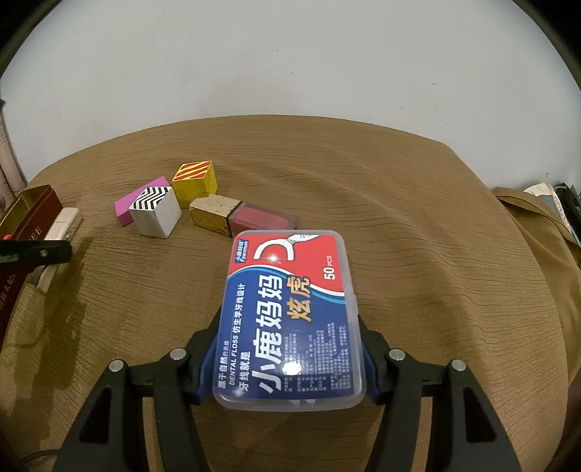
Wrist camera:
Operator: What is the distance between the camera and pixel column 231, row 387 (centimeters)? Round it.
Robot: 7 cm
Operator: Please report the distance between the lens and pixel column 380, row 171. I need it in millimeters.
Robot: 236 mm
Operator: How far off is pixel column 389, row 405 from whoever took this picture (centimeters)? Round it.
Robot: 5 cm
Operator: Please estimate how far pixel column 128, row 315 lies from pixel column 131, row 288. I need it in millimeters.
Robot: 22 mm
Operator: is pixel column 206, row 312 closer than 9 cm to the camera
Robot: no
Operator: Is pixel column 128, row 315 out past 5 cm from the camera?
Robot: yes
